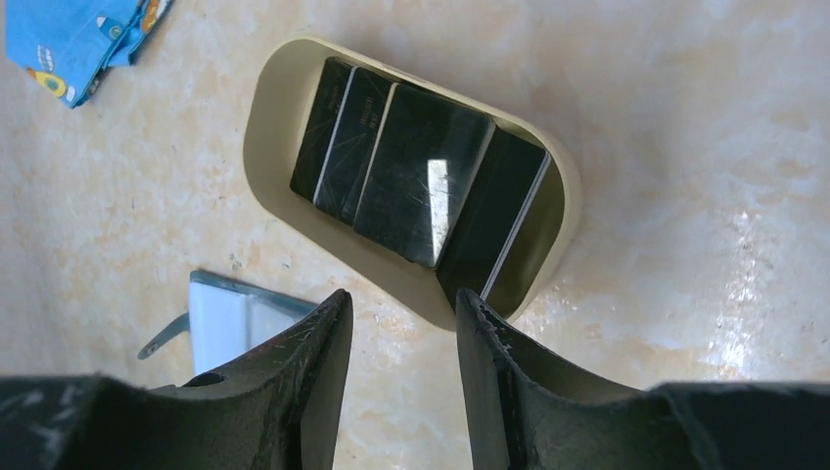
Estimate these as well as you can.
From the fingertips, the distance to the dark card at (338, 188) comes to 11.8 centimetres.
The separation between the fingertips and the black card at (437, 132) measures 9.9 centimetres.
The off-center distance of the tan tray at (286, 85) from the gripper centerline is 7.2 centimetres to the left.
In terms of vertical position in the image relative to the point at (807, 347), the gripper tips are further up.
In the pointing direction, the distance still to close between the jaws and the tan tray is 14.9 centimetres.
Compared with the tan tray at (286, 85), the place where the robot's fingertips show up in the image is lower.
